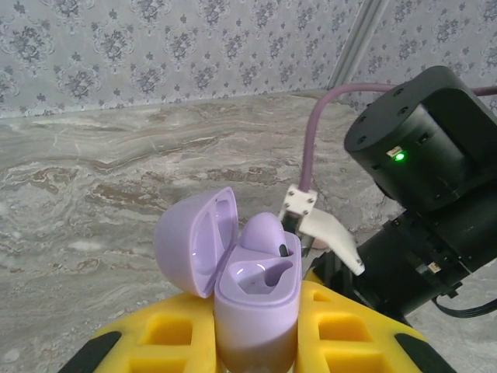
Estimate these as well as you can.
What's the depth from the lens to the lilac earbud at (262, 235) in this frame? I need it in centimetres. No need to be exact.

Looks like 9 cm.

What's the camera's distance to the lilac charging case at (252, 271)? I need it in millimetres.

That's 80 mm.

